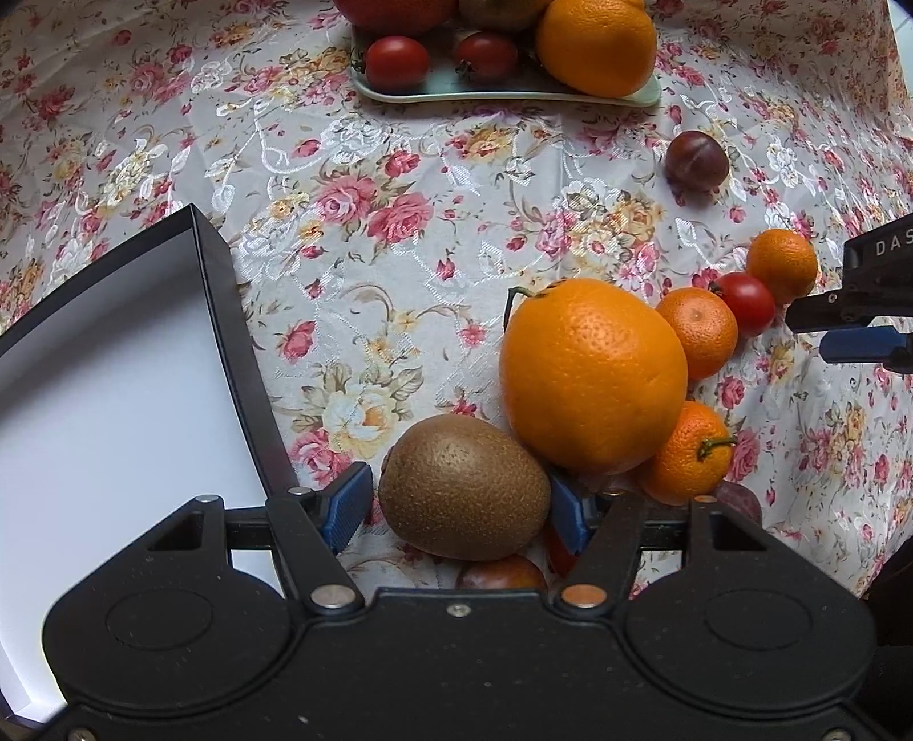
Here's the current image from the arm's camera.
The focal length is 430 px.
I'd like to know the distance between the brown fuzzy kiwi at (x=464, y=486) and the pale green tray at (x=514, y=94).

around 193 mm

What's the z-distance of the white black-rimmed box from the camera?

around 136 mm

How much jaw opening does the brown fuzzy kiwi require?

around 56 mm

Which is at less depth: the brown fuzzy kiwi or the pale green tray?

the brown fuzzy kiwi

